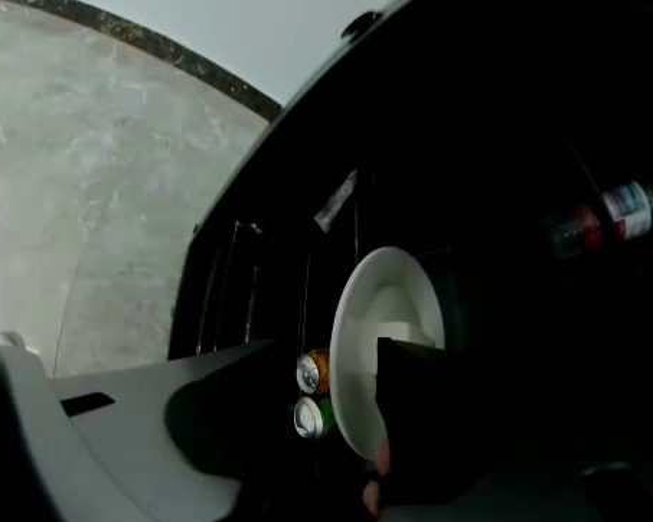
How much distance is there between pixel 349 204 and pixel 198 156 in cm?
55.2

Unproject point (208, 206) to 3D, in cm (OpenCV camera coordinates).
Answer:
(-31.0, -13.5, 51.7)

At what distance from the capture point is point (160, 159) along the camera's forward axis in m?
0.447

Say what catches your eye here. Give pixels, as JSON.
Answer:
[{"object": "green can", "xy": [307, 418]}, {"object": "bottle", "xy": [620, 212]}, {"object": "white plate", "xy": [378, 294]}, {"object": "orange can", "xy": [310, 371]}]

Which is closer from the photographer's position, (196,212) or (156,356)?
(156,356)

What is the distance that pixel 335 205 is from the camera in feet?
0.661

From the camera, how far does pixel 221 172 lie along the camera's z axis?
557 millimetres

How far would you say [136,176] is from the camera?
40.4 centimetres

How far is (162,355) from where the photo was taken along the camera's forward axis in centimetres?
39.3

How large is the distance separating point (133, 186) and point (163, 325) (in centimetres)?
32.7

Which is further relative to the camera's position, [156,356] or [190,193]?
[190,193]

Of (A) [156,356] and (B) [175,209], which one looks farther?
(B) [175,209]

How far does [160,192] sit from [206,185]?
12.3 cm

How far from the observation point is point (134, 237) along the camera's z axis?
394 millimetres

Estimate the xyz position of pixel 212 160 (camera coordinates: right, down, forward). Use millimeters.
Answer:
(-331, -281, 544)

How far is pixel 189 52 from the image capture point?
1.434 feet

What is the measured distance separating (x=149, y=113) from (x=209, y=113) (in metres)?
0.188

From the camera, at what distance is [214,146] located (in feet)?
1.810
